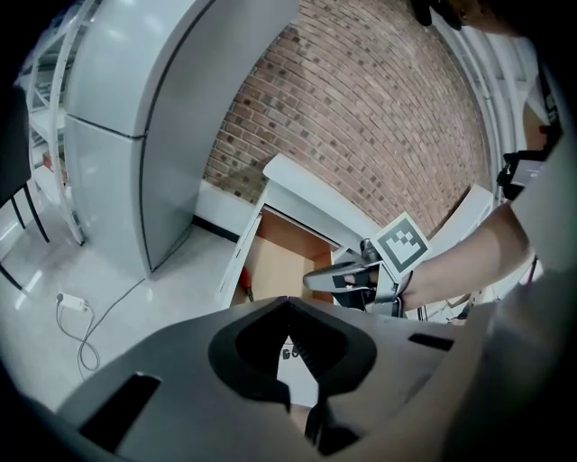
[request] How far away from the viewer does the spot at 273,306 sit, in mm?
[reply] About 91 mm.
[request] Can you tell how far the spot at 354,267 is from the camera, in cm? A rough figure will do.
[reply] About 18 cm.
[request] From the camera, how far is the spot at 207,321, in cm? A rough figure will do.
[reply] About 6 cm.
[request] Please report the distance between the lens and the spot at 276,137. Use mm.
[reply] About 694 mm.
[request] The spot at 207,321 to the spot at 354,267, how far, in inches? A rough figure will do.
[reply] About 7 in.
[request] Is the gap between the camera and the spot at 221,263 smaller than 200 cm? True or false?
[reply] True.
